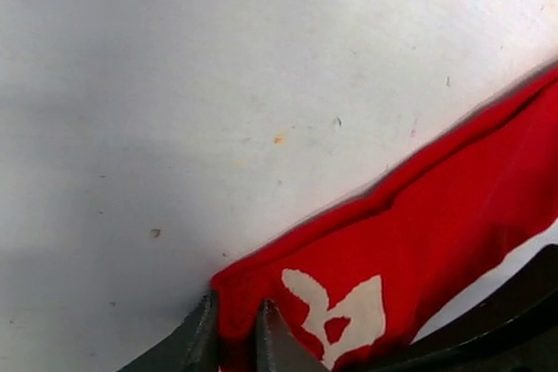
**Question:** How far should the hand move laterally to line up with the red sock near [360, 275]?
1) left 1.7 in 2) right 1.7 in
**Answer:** 2) right 1.7 in

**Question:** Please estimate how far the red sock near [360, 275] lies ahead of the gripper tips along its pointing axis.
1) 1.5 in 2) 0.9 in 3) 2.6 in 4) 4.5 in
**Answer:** 2) 0.9 in

